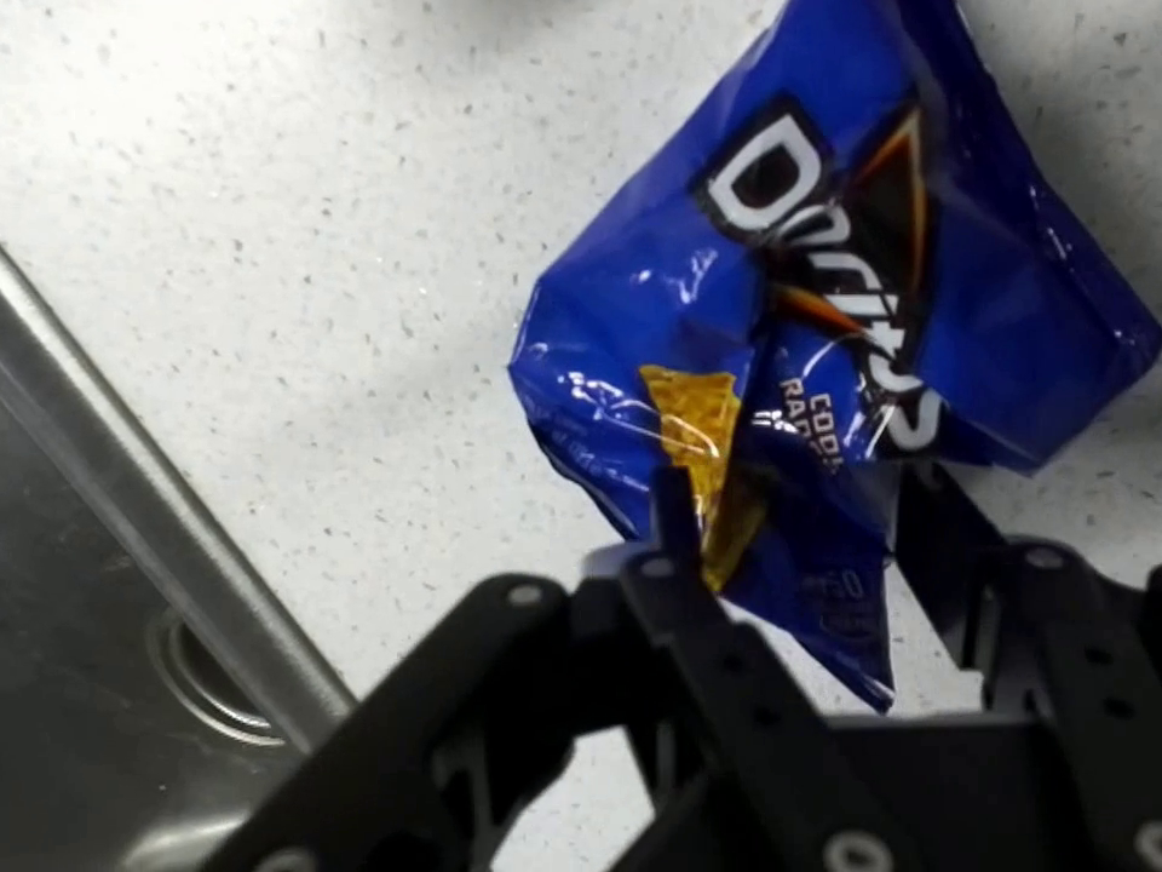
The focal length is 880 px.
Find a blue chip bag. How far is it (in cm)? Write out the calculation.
Location: (837, 304)
Opposite edges: (649, 161), (1041, 465)
Size in the image = √((1041 − 649)² + (465 − 161)²) = 496 px
Physical size ≈ 9.9 cm
Depth = focal length × physical size ÷ size in the image = 880 × 9.9 ÷ 496 = 17.6 cm
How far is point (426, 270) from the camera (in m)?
0.238
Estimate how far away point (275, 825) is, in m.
0.080
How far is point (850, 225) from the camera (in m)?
0.154
